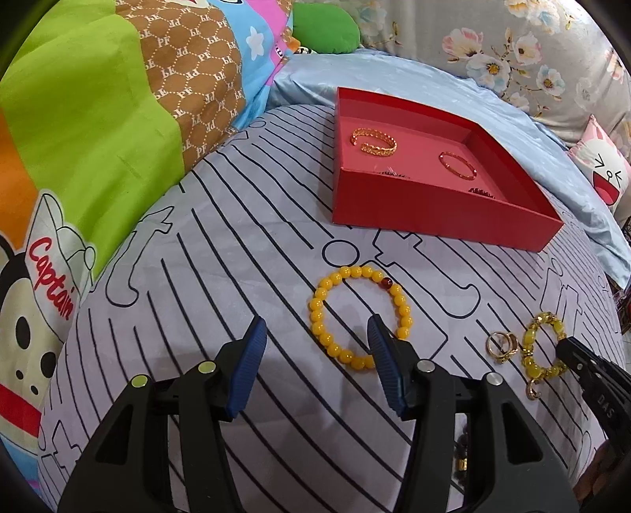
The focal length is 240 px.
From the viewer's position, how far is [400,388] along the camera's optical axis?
0.07 meters

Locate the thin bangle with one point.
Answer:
(458, 165)

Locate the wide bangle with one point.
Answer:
(374, 141)

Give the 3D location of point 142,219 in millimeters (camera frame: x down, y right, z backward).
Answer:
(-32, -150, -171)

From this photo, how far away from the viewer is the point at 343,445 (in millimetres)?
95

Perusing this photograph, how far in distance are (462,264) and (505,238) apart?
0.06 m

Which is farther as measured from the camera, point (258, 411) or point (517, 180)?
point (517, 180)

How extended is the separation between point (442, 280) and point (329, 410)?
116 millimetres

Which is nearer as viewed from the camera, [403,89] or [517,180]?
[517,180]

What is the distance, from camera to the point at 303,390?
112 mm

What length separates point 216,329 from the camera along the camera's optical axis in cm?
12.6

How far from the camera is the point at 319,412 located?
105 mm

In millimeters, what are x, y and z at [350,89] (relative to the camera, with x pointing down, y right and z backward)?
(-240, 51, -287)

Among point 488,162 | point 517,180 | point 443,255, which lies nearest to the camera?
point 443,255

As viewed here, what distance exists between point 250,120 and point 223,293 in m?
0.29

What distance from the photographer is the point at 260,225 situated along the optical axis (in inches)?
6.89

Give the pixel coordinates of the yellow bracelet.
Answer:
[361, 316]

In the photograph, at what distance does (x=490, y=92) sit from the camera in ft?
2.22

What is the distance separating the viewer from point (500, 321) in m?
0.14

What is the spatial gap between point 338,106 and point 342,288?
0.19 m
